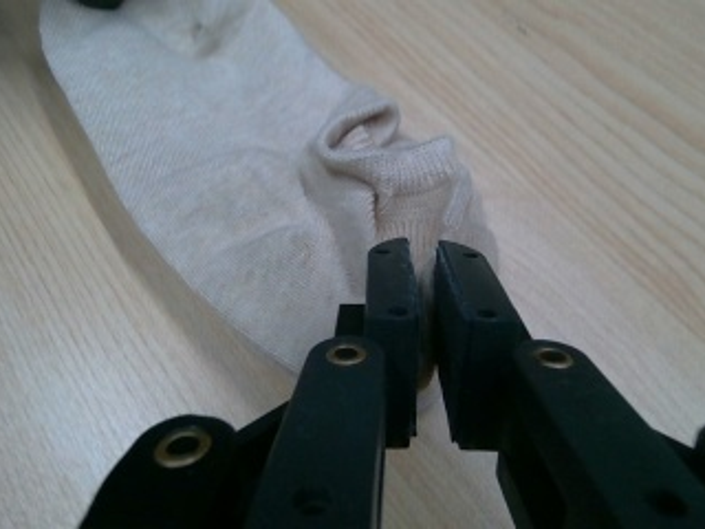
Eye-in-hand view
- Depth of the spot at pixel (159, 69) from the viewer? (Unit: cm) Format: JSON
- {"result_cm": 16.5}
- Roughly how far is the spot at pixel (653, 250) from the sock at (247, 164) in the actual scene? (Unit: cm) Format: JSON
- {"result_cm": 12.8}
- What's the depth of the spot at pixel (346, 82) in this frame? (Unit: cm) Format: JSON
- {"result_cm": 16.6}
- Distance of the sock at (247, 164) from the lens? (Unit: cm) Format: JSON
- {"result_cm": 13.9}
- Give me the range from the camera to the spot at pixel (111, 175). (Unit: cm) Format: JSON
- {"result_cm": 13.7}
- Depth to the spot at pixel (681, 31), please. (Unit: cm) Format: JSON
- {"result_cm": 20.1}
- What distance is the spot at pixel (653, 250) from the camera at? (Unit: cm) Format: JSON
- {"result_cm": 14.6}
